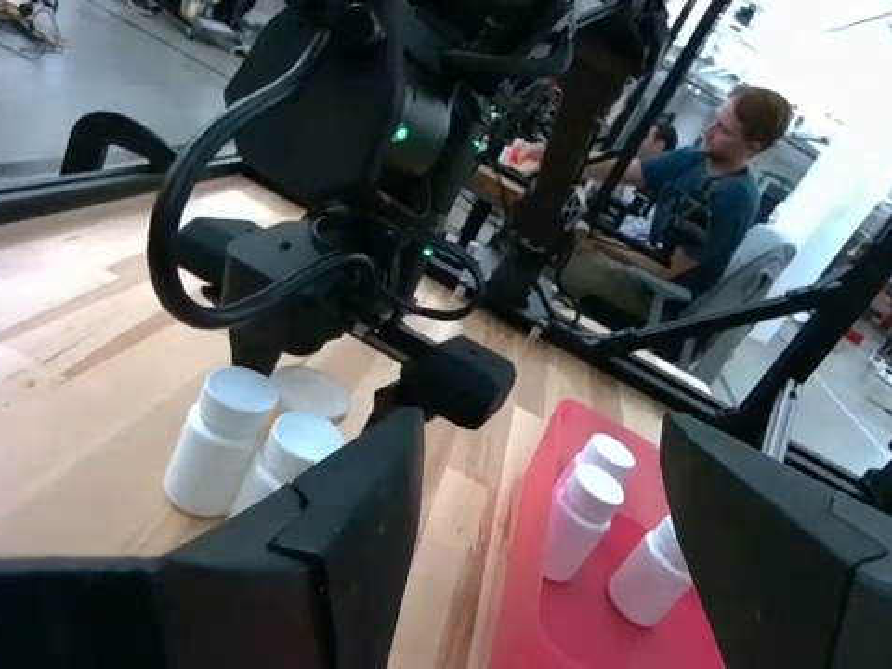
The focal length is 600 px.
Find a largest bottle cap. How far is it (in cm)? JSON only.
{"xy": [238, 396], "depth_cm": 28.9}
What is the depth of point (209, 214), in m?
0.605
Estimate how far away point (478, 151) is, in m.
0.294
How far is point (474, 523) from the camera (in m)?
0.410
